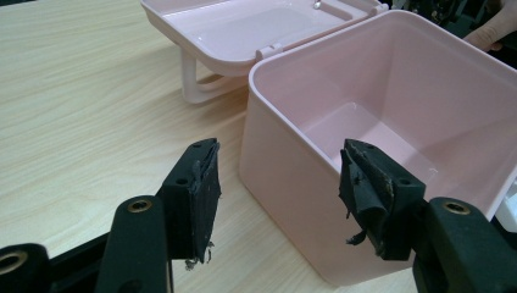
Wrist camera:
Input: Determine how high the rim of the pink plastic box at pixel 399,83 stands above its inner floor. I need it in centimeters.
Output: roughly 12.2 centimeters
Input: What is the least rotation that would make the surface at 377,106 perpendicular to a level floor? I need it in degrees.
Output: roughly 1°
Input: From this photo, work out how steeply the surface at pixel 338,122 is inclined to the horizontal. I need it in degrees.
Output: roughly 2°
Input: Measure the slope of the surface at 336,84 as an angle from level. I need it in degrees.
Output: roughly 88°
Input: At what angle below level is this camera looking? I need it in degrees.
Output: roughly 54°
